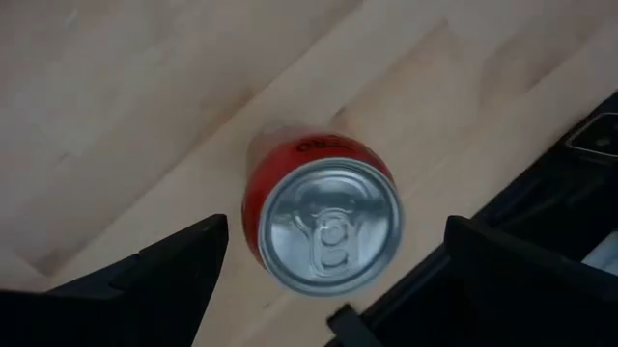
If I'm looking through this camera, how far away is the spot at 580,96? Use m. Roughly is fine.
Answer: 0.27 metres
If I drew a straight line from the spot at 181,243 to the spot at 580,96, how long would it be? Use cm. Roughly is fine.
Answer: 34 centimetres
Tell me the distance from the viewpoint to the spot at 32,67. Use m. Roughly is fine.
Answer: 0.18 metres
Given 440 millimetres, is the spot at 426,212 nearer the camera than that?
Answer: Yes
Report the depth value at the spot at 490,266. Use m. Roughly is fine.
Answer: 0.08 metres
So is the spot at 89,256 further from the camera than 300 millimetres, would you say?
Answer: No
